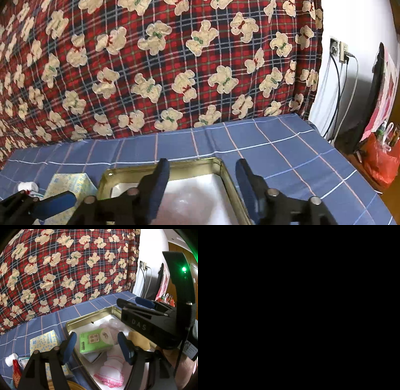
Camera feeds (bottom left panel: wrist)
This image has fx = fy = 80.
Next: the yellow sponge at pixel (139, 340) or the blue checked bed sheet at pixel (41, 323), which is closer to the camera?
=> the yellow sponge
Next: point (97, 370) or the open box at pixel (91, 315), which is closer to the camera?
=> point (97, 370)
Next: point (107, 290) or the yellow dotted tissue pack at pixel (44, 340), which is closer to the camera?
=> the yellow dotted tissue pack at pixel (44, 340)
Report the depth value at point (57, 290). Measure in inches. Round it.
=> roughly 12 in
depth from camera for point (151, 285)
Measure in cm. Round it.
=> roughly 77 cm
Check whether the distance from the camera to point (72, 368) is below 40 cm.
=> yes
